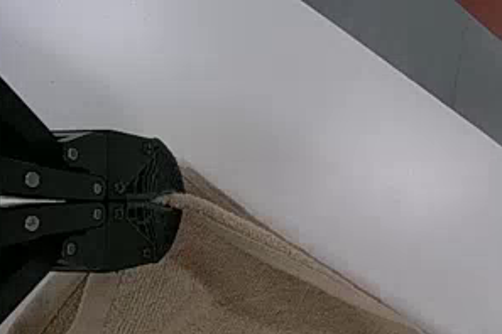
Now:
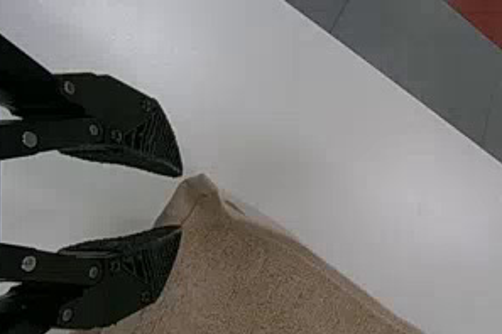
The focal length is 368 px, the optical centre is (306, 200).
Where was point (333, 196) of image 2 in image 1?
[274, 146]
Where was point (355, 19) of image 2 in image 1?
out of view
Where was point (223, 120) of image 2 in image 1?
[146, 67]
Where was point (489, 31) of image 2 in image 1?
out of view
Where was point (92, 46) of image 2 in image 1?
out of view
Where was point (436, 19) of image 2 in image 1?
out of view
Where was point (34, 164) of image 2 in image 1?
out of view
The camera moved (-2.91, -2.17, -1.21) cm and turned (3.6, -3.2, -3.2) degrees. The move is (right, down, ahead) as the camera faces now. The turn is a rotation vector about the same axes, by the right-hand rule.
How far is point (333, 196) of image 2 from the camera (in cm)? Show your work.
In image 1: (274, 146)
Lens distortion: small
With the camera's turn undone = (274, 146) rotated by (-3.6, 3.2, 3.2) degrees = (297, 168)
Shift in x = 297 - 333 = -36 px
Pixels from centre = 297 - 306 = -9 px
Depth = (focal length · move right - pixels from centre · move ahead) / shift = (368 · (-2.91) - (-9) · (-1.21)) / (-36) = (-1070.88 - 10.89) / (-36) = -1081.77 / (-36) = 30.0 cm
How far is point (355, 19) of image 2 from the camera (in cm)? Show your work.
In image 1: out of view, so can't triangulate
Estimated depth ≈ 151.3 cm
